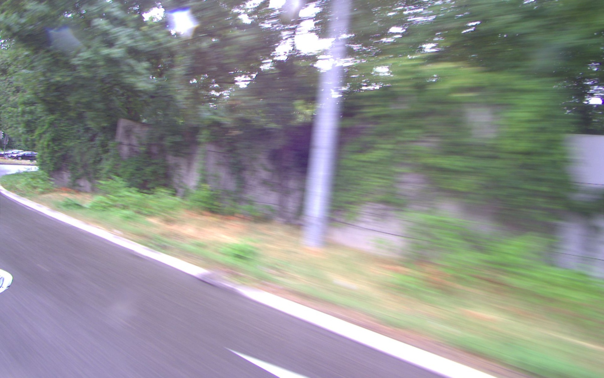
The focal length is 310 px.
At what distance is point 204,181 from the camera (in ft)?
34.3

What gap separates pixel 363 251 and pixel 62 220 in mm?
7472

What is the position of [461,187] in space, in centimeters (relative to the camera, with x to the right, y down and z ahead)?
(296, -18, 582)

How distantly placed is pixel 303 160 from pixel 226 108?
3.94 m

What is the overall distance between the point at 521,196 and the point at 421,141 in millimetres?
2018

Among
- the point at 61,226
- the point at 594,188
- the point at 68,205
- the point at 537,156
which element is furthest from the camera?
the point at 68,205

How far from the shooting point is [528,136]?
5.59 meters

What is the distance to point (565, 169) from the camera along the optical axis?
20.4ft

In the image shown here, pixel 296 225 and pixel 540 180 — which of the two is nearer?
pixel 540 180

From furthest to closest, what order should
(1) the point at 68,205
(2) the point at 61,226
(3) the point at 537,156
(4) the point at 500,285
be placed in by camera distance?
(1) the point at 68,205, (2) the point at 61,226, (3) the point at 537,156, (4) the point at 500,285

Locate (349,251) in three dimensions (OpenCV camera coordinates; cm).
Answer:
(96, 106, 637)

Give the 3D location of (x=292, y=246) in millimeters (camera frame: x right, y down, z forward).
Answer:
(-224, 949, 6220)

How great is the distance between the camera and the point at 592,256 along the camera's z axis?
6478 mm

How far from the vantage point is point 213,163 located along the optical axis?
1057 centimetres

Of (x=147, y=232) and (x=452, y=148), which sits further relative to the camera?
(x=147, y=232)

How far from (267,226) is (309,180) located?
1.78m

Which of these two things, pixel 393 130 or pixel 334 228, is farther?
pixel 334 228

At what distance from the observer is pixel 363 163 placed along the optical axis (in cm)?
689

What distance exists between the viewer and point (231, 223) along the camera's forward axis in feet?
28.1

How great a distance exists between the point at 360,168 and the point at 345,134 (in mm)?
1224

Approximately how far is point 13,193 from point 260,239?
11475 millimetres

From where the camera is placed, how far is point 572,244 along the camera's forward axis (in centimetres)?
671

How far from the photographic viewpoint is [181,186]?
42.6 ft
